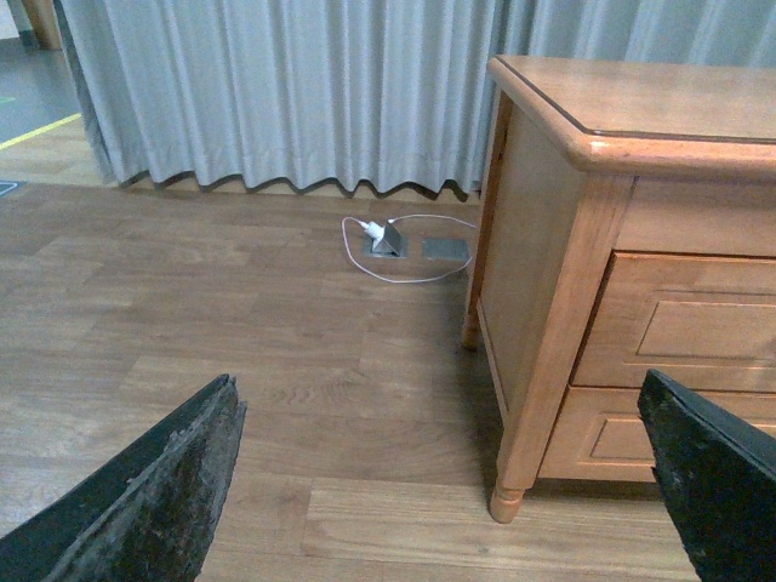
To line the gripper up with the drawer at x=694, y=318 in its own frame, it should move 27 centimetres right and 16 centimetres down.
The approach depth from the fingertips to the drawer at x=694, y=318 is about 29 centimetres.
